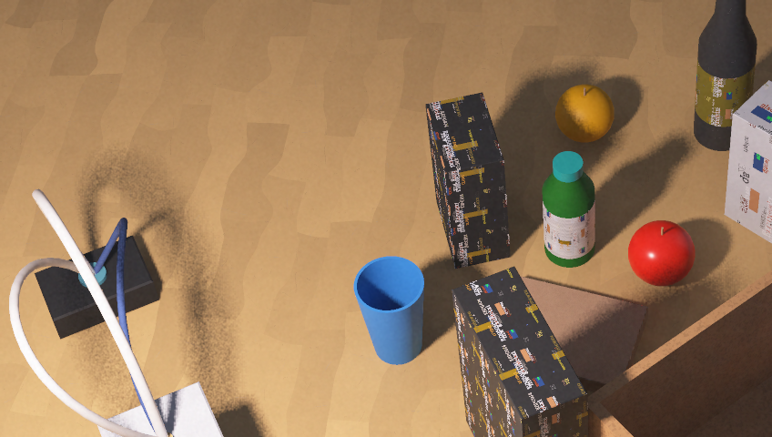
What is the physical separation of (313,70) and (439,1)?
0.587 feet

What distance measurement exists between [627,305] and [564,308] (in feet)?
0.207

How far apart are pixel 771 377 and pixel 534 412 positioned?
0.359 m

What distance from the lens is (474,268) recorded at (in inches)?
74.04

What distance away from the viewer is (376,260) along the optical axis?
5.796ft

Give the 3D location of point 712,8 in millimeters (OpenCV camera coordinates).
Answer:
(380, -244, 2085)

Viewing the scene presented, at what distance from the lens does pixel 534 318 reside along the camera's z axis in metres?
1.565

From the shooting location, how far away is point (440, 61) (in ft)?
6.800

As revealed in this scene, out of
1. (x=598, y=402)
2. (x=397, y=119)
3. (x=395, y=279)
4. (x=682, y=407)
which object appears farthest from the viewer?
(x=397, y=119)

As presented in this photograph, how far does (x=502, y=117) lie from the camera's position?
200.9cm

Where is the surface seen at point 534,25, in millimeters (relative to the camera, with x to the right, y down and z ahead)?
(174, -226, 2095)

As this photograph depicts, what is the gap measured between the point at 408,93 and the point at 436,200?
0.167 m

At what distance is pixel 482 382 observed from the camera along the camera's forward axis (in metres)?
1.608

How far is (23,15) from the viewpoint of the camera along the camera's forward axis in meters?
2.187

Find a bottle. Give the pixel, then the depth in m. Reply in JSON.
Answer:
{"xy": [569, 212], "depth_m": 1.798}

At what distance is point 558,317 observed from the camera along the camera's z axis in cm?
180.6

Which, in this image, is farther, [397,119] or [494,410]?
[397,119]

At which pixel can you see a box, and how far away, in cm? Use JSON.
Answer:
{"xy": [513, 364], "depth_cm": 153.6}

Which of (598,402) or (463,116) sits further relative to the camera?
(463,116)
